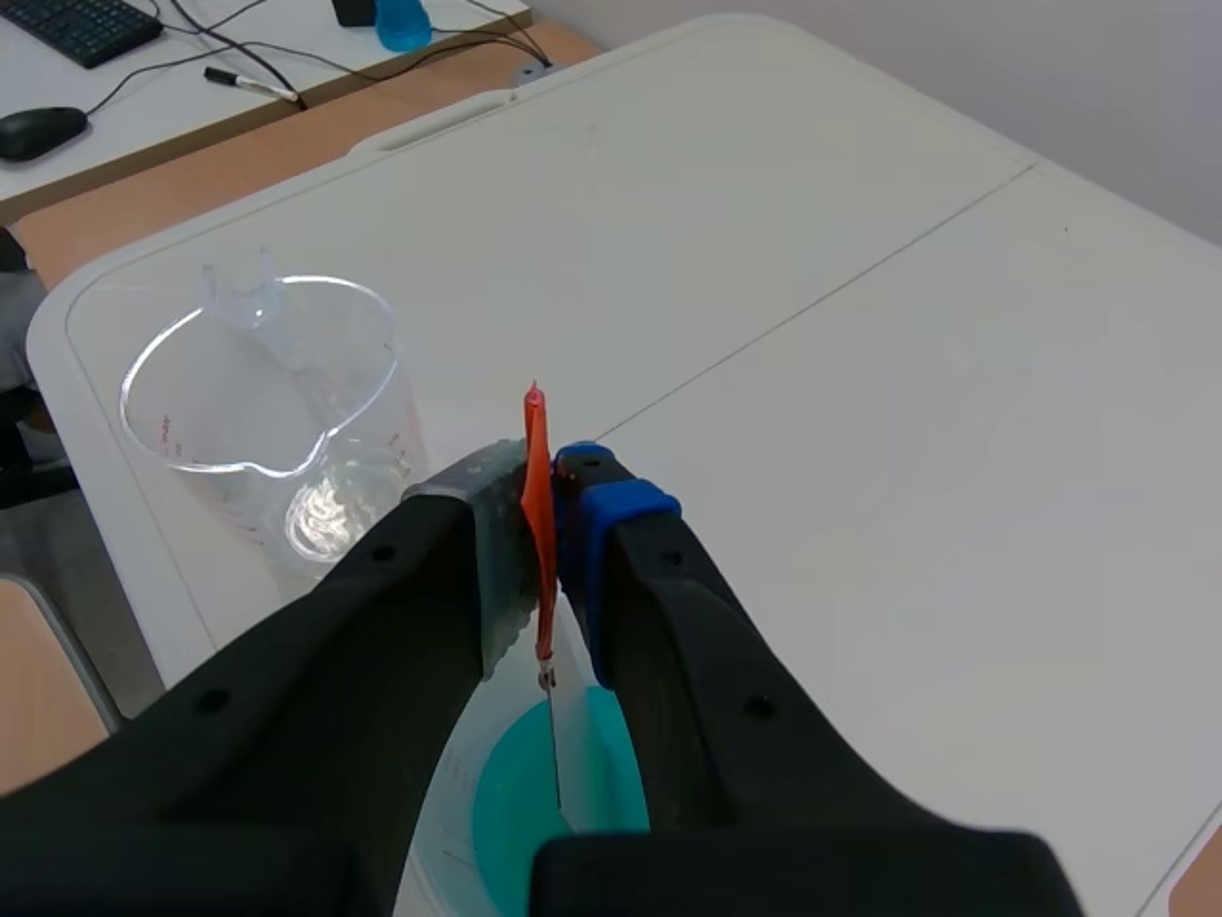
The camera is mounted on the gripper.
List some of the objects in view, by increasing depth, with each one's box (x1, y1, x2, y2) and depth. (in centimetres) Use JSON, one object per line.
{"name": "container with teal liquid", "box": [409, 632, 649, 917], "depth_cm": 24.0}
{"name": "clear plastic measuring cup", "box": [118, 258, 426, 577], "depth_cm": 31.7}

